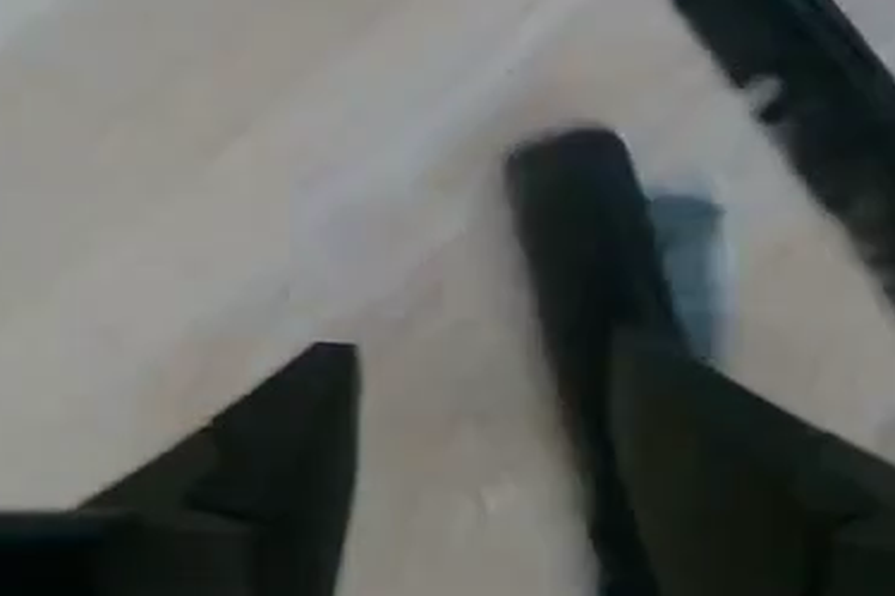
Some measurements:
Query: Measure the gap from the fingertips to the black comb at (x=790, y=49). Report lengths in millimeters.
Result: Around 116mm to the black comb at (x=790, y=49).
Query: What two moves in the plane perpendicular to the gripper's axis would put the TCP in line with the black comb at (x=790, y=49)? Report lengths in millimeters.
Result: It's 76mm to the right and 32mm up.
